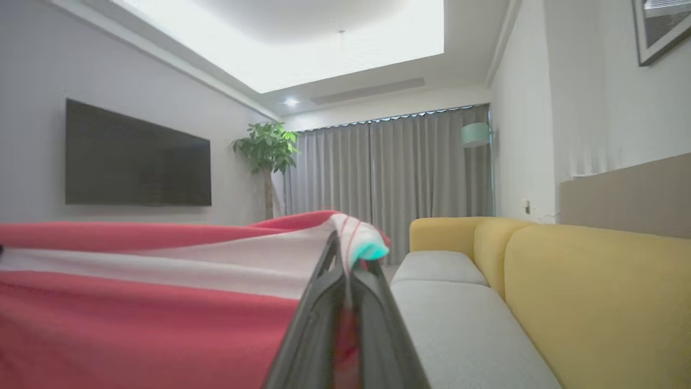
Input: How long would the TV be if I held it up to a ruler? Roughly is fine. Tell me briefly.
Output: Approximately 4 ft.
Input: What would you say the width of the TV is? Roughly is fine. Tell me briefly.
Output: It's about 2 ft across.
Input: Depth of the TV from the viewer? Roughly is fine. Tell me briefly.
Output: Looks like 7 ft.
